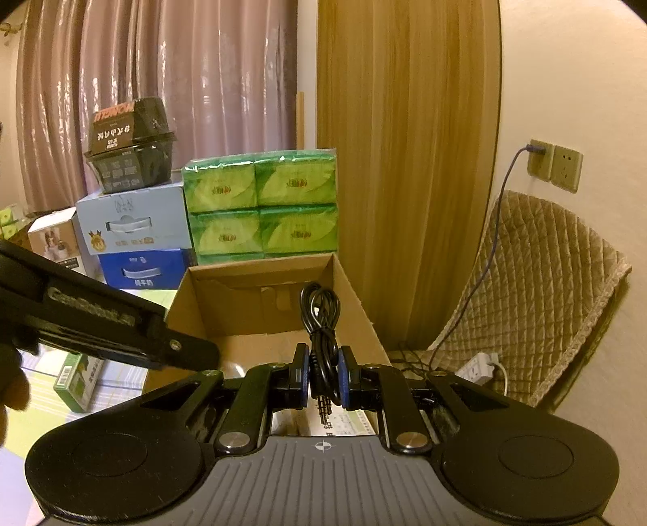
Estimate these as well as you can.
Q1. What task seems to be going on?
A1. Moving a bundled cable into or out of a cardboard box.

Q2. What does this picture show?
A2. A black gripper holds a bundled black cable in front of an open cardboard box on a cluttered table.

Q3. So how far away from us is the black tub at [130, 150] in this picture in inches?
A3. 16.7

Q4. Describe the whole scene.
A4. A black gripper faces an open cardboard box on a table, with a bundled black cable held up in front of it. Behind the box are green packages, a blue box, a white box and a dark plastic container. A shiny pinkish curtain, a wooden panel and a pale wall with sockets form the background.

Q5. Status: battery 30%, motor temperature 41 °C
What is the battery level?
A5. The battery level is 30%.

